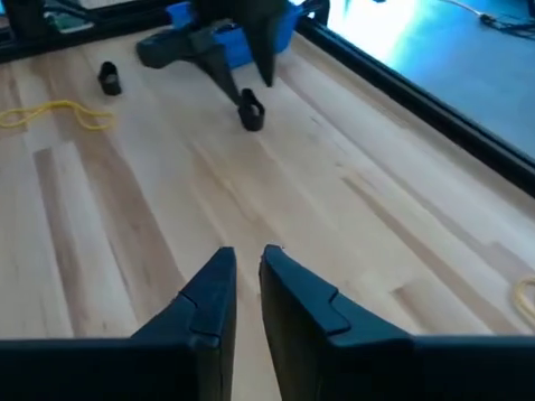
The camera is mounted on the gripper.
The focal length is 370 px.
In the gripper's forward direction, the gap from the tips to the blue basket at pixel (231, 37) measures 0.39 m.
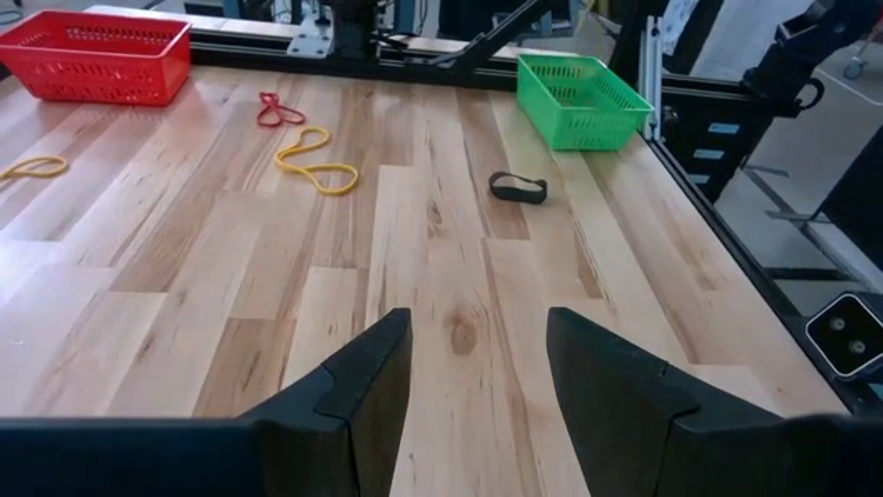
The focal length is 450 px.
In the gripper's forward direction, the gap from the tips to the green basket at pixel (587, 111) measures 0.38 m.
